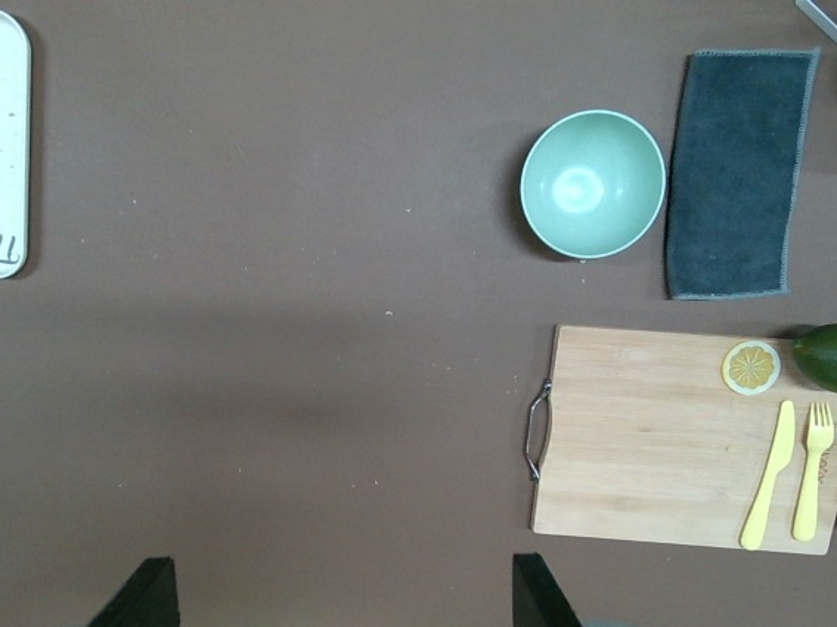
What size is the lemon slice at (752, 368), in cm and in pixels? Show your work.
True span ≈ 5.9 cm
Edge pixels: (722, 368), (780, 368)
Span in pixels = 780 − 722 = 58 px
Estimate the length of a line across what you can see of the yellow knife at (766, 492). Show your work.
True span ≈ 16.5 cm
Edge pixels: (749, 549), (793, 407)
Span in pixels = √((793 − 749)² + (549 − 407)²) = 149 px
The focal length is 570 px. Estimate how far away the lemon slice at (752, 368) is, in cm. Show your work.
Distance from the camera = focal length × true span / span in pixels = 570 × 5.9 / 58 = 58.0 cm
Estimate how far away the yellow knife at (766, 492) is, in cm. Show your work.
Distance from the camera = focal length × true span / span in pixels = 570 × 16.5 / 149 = 63.1 cm
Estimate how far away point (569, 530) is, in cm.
63.6
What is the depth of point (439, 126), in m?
0.571
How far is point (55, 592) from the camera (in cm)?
69.5
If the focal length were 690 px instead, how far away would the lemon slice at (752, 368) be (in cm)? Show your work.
Distance from the camera = focal length × true span / span in pixels = 690 × 5.9 / 58 = 70.2 cm
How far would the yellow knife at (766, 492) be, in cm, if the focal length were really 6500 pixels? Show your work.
Distance from the camera = focal length × true span / span in pixels = 6500 × 16.5 / 149 = 719.8 cm
